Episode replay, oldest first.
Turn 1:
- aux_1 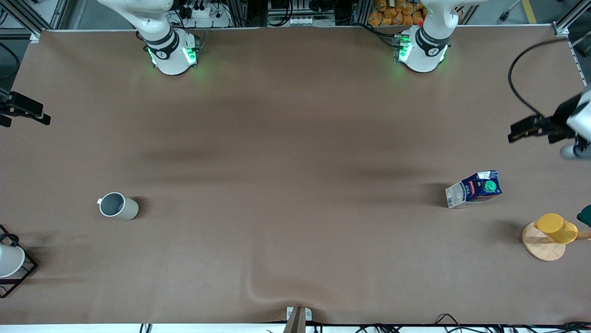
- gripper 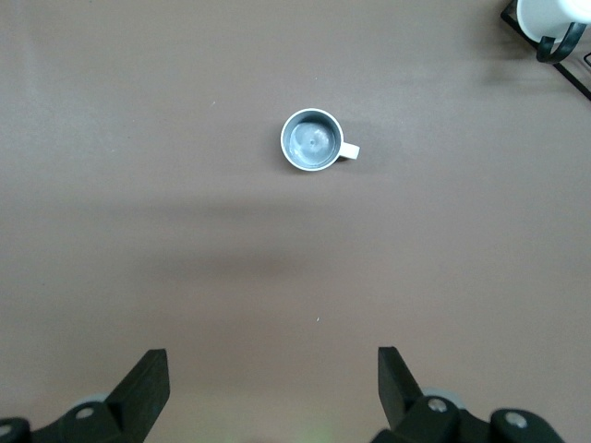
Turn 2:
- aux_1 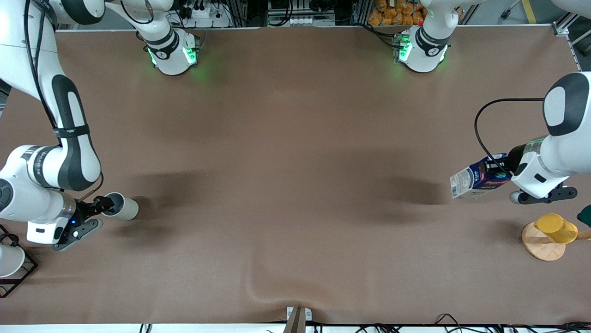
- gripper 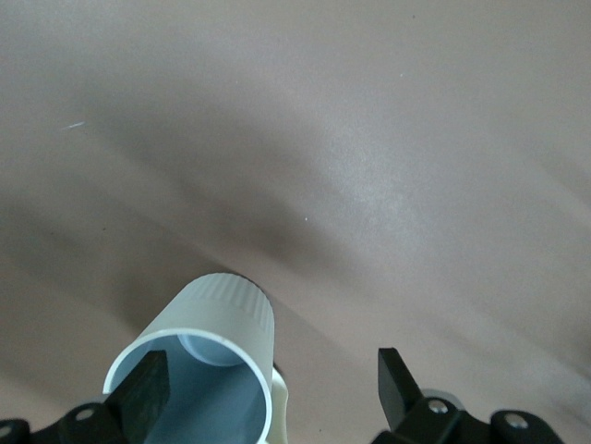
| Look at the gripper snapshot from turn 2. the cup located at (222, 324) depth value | 7.2 in |
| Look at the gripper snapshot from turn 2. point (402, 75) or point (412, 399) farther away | point (402, 75) |
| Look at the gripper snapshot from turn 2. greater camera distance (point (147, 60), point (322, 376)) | point (322, 376) |
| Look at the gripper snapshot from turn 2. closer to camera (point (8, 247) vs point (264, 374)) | point (264, 374) |
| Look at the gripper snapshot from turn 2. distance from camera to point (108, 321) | 10.3 in |
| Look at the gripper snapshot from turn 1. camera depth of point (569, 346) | 23.9 in |
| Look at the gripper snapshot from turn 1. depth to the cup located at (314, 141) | 21.9 in |
